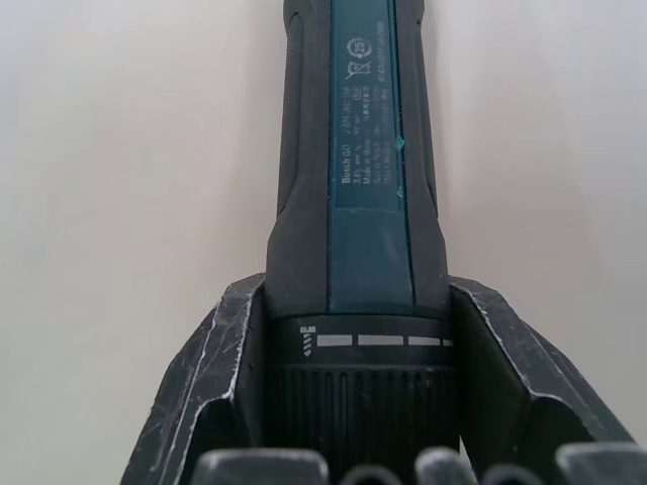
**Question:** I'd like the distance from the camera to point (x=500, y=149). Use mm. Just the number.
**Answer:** 112

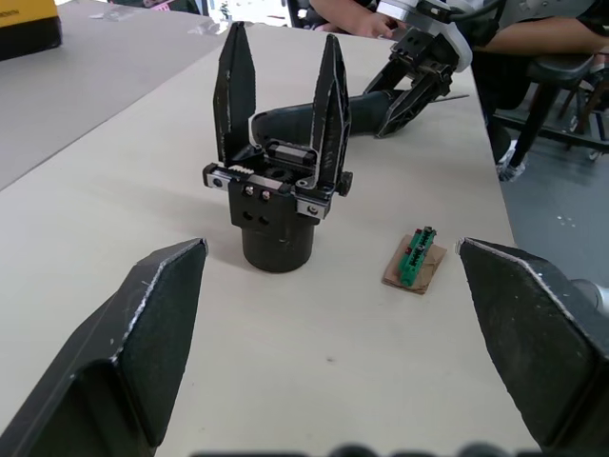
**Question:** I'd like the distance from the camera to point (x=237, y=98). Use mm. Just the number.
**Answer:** 194

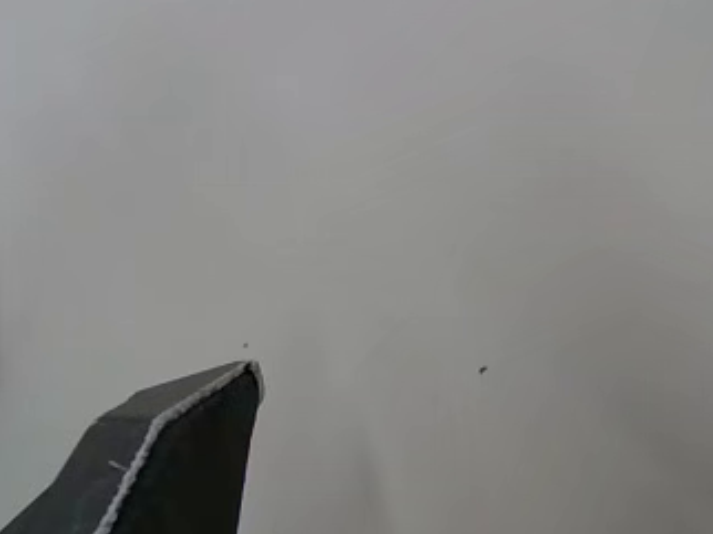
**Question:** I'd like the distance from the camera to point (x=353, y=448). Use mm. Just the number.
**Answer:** 141

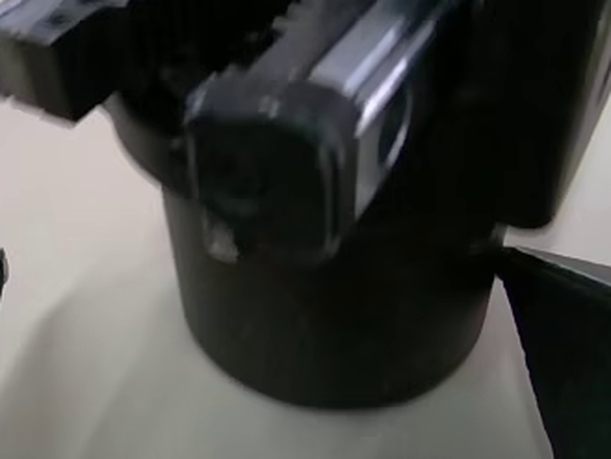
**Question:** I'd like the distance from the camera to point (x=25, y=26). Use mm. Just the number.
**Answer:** 57

